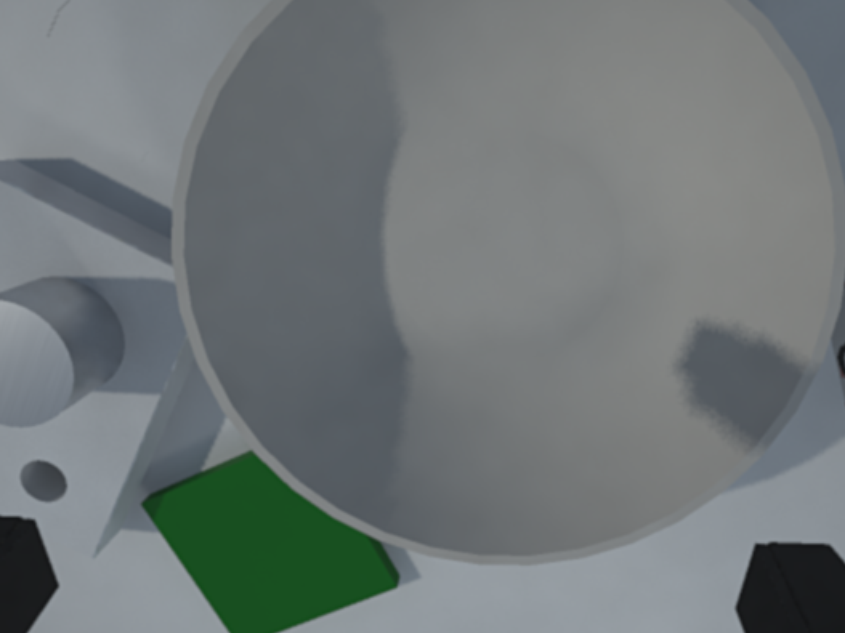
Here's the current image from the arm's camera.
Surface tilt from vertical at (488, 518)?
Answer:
35°
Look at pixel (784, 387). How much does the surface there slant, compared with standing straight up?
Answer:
29°
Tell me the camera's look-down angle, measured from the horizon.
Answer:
71°
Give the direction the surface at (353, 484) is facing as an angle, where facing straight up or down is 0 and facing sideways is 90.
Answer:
60°
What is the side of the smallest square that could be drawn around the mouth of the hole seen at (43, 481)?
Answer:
1.5cm
